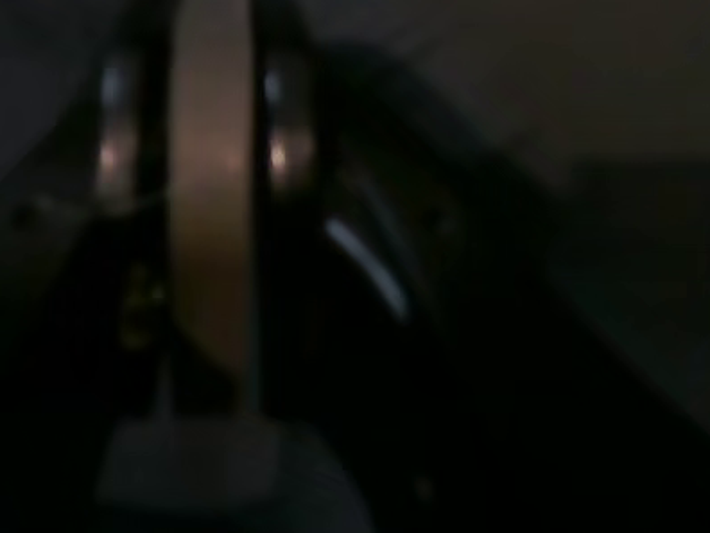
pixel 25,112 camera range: 16.1 cm.
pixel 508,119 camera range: 15.1 cm.
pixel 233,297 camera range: 9.2 cm.
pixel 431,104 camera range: 15.2 cm.
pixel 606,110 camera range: 15.0 cm.
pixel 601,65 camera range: 14.9 cm.
